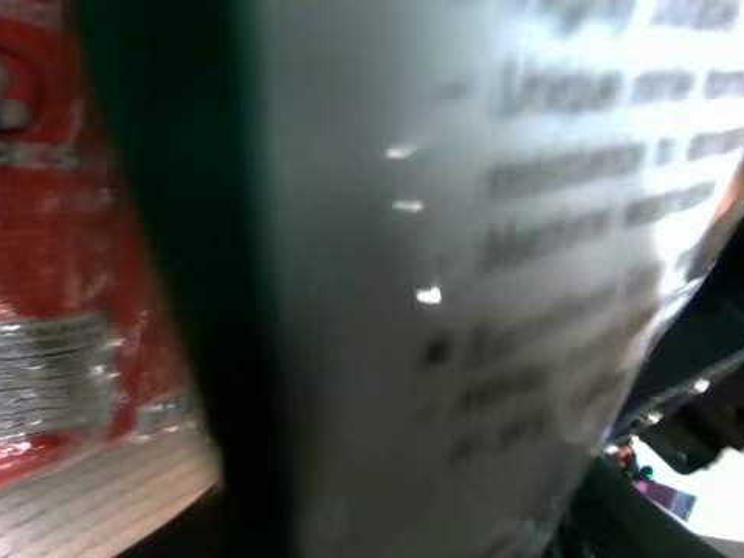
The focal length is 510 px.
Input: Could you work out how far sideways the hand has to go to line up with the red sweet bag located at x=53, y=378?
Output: 8.7 centimeters left, more or less.
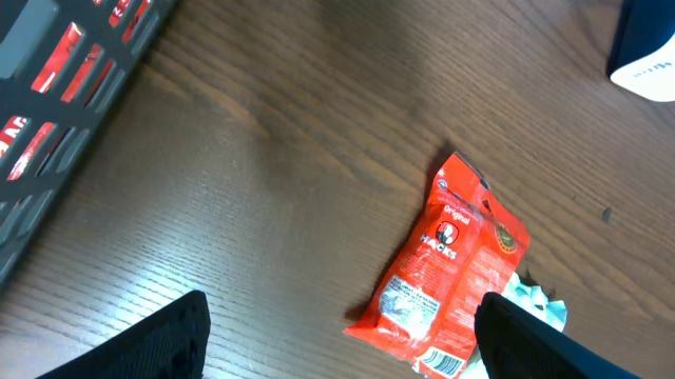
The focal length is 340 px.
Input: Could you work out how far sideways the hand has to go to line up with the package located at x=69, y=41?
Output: 9.1 centimeters left, more or less.
